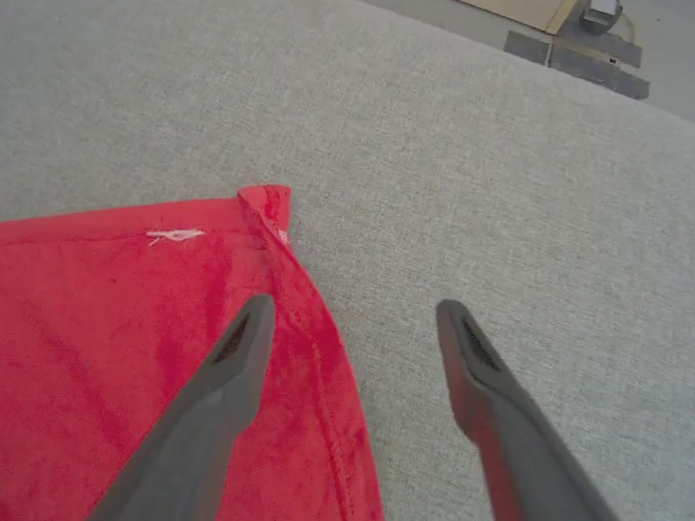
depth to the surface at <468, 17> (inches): 28.8
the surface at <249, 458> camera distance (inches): 6.6
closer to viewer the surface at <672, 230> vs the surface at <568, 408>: surface at <568, 408>
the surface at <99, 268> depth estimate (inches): 7.3
